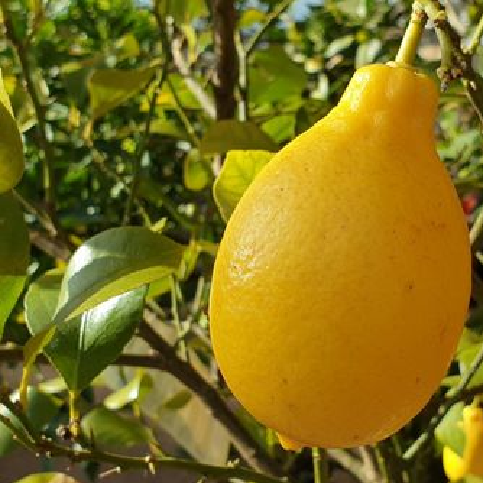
Question: camera to the tree branch @ x=210, y=401 distance pls
(in metres) Tell me briefly.
Answer: 0.586 m, roughly.

Question: Can you tell if the thin twig @ x=146, y=125 is closer to the camera than the ripe lemon @ x=346, y=271?
Answer: no

Question: How far back from the lens is the leaf @ x=106, y=276 (metres)? Tell me briefly.
Answer: Maybe 0.405 m.

Question: Tell me the distance between the camera and pixel x=386, y=221. (in metres) Tell me briefly.
Answer: Maybe 0.357 m.

